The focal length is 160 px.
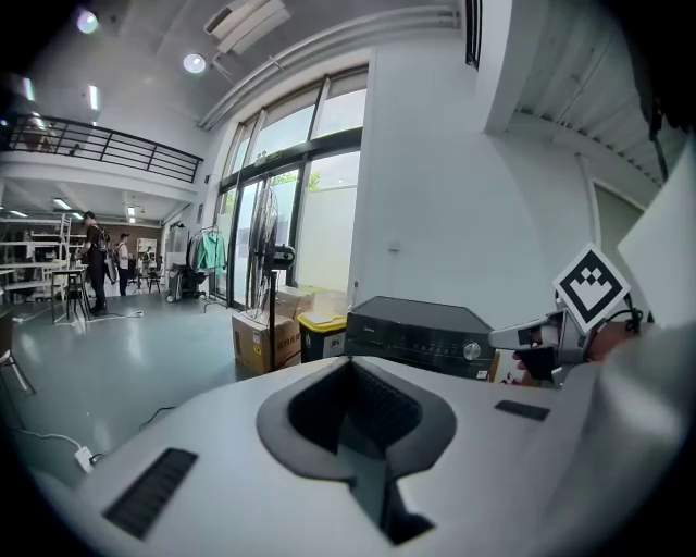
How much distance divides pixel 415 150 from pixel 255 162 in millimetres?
2512

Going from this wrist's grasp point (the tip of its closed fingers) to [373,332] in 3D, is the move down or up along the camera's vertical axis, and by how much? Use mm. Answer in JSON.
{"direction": "down", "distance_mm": 159}

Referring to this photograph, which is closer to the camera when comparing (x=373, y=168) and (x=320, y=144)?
(x=373, y=168)

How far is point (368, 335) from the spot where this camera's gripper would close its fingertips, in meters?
0.54

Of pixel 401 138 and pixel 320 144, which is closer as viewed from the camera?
pixel 401 138

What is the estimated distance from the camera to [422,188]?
45.33 inches

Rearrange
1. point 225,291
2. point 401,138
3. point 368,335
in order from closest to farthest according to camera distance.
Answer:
1. point 368,335
2. point 401,138
3. point 225,291

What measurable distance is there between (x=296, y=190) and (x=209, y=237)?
5.365 ft

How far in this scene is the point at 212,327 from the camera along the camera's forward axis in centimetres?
178.5

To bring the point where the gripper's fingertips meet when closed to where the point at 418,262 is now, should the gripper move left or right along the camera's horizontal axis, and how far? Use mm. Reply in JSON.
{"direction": "right", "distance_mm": 521}

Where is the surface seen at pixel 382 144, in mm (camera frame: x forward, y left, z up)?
(1248, -300, 1227)

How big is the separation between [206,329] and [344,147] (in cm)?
289.1

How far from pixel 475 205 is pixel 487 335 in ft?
3.42

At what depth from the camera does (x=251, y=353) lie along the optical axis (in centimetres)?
120.0

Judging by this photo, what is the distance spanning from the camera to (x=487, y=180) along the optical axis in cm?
93.3

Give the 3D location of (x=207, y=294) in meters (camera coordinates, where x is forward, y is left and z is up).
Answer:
(2.778, 2.975, -0.358)

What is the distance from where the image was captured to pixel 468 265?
3.467 feet

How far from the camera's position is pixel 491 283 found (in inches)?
39.02

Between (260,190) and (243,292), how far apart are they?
1.65 meters

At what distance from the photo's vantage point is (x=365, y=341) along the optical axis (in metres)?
0.62

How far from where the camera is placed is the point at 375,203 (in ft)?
4.32

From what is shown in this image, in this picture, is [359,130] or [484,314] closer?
[484,314]

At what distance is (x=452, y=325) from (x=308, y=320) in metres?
1.04

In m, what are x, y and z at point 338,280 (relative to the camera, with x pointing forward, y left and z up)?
(1.714, 0.114, -0.031)

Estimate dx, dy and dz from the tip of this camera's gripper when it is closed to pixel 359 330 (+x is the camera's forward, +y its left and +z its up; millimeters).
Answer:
(526, -31, -159)

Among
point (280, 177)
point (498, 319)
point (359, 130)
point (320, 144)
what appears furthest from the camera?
point (280, 177)

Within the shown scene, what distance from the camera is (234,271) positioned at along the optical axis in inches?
98.91
